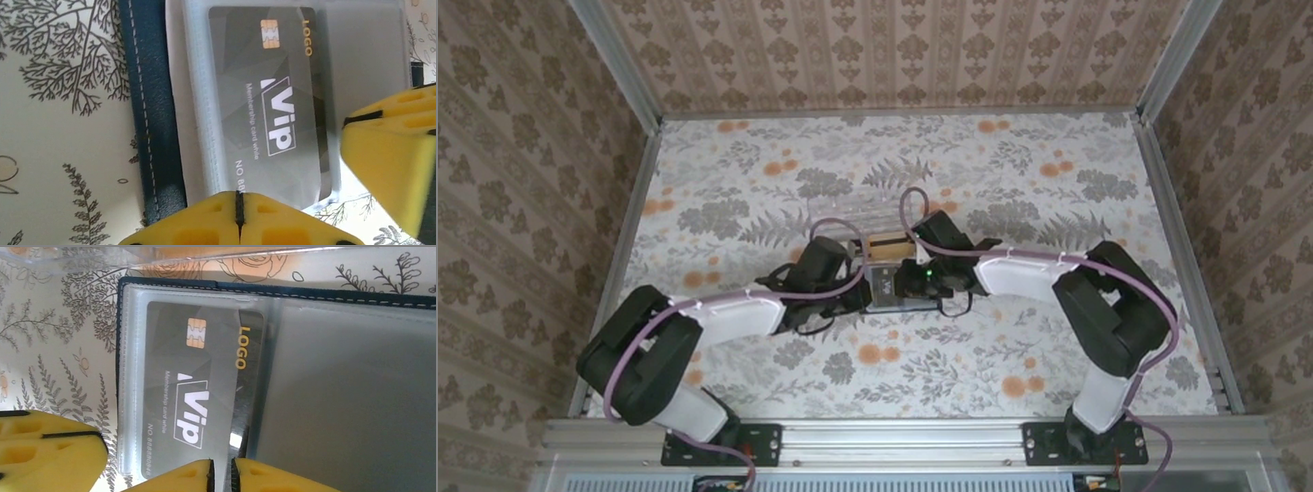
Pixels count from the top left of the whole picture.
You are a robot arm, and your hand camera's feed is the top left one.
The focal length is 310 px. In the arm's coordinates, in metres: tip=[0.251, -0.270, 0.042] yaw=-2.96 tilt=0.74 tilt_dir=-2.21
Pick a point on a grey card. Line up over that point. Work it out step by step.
Grey card: at (270, 95)
Going straight down, the gripper lands at: (209, 194)
Error right in the image ≈ 0.026 m
Error up in the image ≈ 0.034 m
Image right, in the arm's axes = (cos(yaw), sin(yaw)) = (cos(-2.96), sin(-2.96)) = (-0.984, -0.181)
Image up, in the arm's axes = (-sin(yaw), cos(yaw)) = (0.181, -0.984)
Move = error right × image right + error up × image up = 0.026 × (-0.984, -0.181) + 0.034 × (0.181, -0.984) = (-0.019, -0.038) m
Goal = tip + move = (0.251, -0.270) + (-0.019, -0.038) = (0.232, -0.308) m
Distance to move = √((-0.019)² + (-0.038)²) = 0.042 m
Lined up before moving (within 0.02 m)? 0.042 ≥ 0.02, so no
